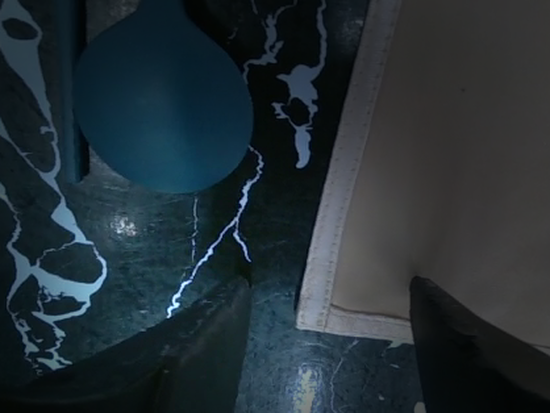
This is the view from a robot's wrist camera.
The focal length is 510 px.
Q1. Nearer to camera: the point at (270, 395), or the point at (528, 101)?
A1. That would be the point at (528, 101).

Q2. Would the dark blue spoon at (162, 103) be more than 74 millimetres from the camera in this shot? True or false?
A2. True

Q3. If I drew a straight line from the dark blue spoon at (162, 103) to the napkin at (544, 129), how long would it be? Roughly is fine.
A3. Somewhere around 99 millimetres.

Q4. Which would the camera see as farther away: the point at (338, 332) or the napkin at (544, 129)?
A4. The point at (338, 332).

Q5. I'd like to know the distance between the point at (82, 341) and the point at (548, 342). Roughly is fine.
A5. 149 millimetres or so.

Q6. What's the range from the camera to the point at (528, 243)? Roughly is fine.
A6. Maybe 146 millimetres.

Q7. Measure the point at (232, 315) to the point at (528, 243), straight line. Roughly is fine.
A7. About 90 millimetres.

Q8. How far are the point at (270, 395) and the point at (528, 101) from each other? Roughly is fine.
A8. It comes to 120 millimetres.

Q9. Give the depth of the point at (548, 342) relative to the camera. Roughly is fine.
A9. The depth is 160 millimetres.

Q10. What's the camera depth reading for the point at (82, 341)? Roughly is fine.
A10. 161 millimetres or so.

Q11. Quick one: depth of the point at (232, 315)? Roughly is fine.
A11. It's about 128 millimetres away.

